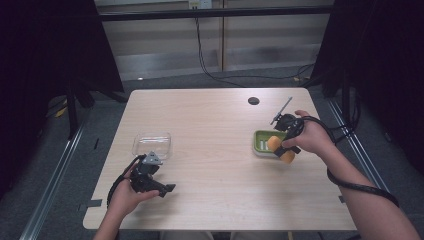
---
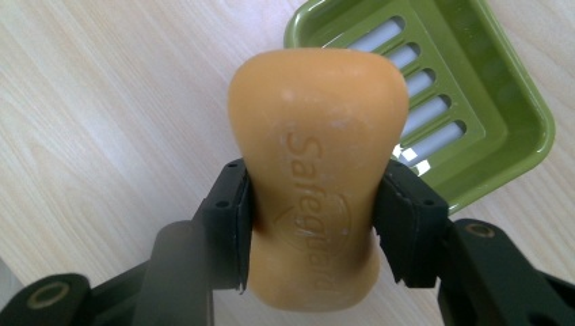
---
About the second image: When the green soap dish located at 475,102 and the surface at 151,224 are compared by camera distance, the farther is the surface at 151,224.
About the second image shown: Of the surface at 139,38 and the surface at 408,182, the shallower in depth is the surface at 408,182.
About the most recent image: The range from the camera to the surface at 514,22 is 17.2 centimetres.
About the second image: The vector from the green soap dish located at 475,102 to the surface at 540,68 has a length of 5.0 centimetres.
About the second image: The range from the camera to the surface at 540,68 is 17.4 centimetres.
